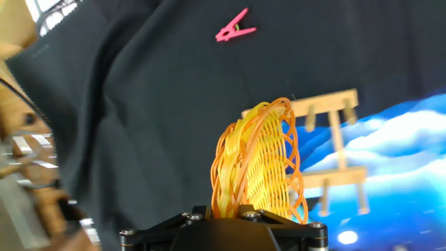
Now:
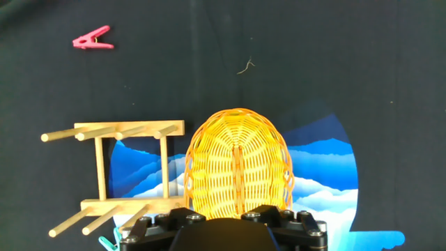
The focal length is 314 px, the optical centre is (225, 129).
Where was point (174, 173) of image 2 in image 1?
[346, 142]
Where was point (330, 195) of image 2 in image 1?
out of view
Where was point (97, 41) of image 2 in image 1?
[238, 28]
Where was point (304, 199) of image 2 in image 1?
out of view
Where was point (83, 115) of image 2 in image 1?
[242, 104]
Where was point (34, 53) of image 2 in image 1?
[182, 56]
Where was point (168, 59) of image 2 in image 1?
[317, 25]
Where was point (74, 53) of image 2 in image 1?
[219, 44]
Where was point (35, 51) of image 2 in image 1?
[182, 54]
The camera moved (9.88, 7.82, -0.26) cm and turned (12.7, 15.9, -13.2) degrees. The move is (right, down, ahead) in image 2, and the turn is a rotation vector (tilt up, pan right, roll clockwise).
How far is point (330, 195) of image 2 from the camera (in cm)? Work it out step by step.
Same point in image 1: out of view, so can't triangulate
Estimated depth ≈ 45.1 cm
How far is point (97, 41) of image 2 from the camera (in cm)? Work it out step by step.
Same point in image 1: (238, 28)
Lens distortion: small
Corrected for the turn = (238, 28) rotated by (-12.7, -15.9, 13.2) degrees = (166, 95)
Parallax in x = 166 − 97 = 69 px
Pixels from centre = 166 − 225 = -59 px
Depth = (focal length × move right − pixels from centre × move ahead) / parallax = (314 × 9.88 − (-59) × (-0.26)) / 69 = (3102.32 − 15.34) / 69 = 3086.98 / 69 = 44.7 cm
